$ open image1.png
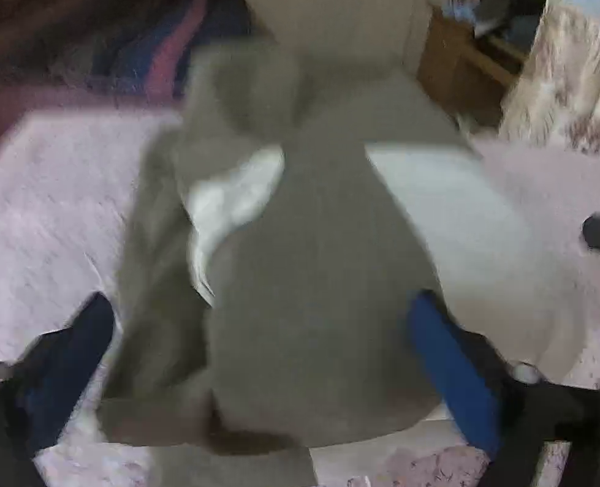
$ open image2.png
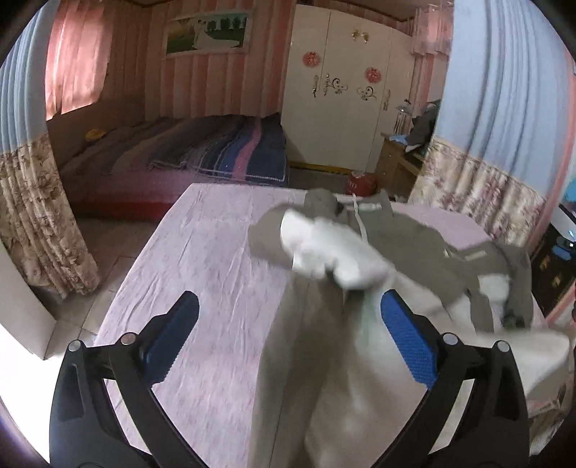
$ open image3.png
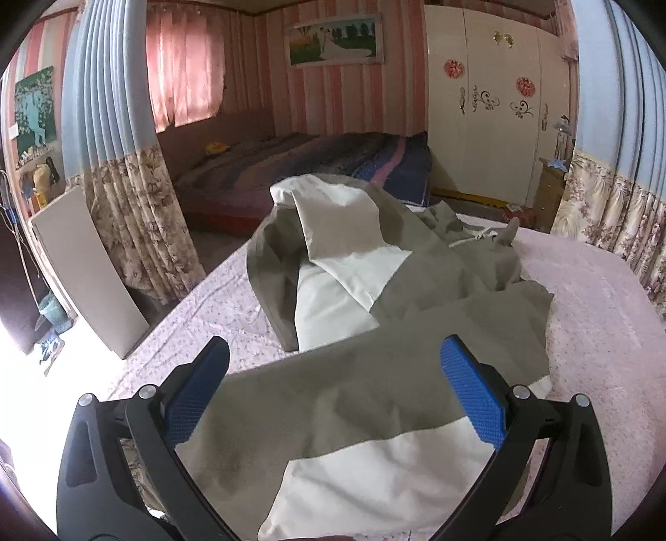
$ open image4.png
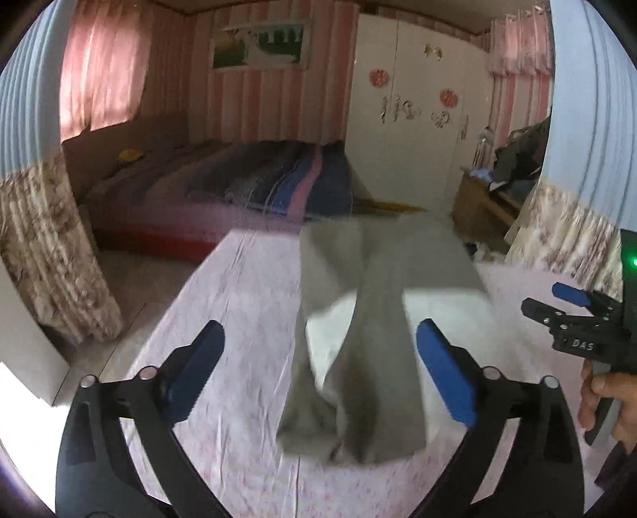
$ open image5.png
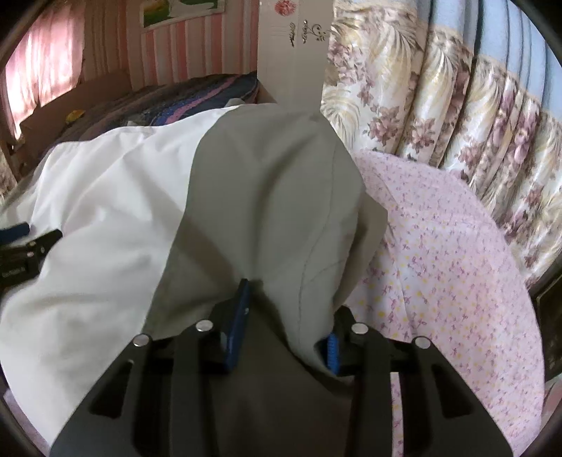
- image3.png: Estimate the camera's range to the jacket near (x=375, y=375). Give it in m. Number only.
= 0.20
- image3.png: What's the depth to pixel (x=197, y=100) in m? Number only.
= 2.08
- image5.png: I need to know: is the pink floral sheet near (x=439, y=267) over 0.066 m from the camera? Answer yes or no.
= yes
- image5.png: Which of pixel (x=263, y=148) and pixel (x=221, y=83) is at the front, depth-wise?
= pixel (x=263, y=148)
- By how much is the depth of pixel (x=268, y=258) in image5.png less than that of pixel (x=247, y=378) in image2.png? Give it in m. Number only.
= 0.11
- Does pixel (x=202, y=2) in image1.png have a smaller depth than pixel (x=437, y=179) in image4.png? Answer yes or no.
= yes
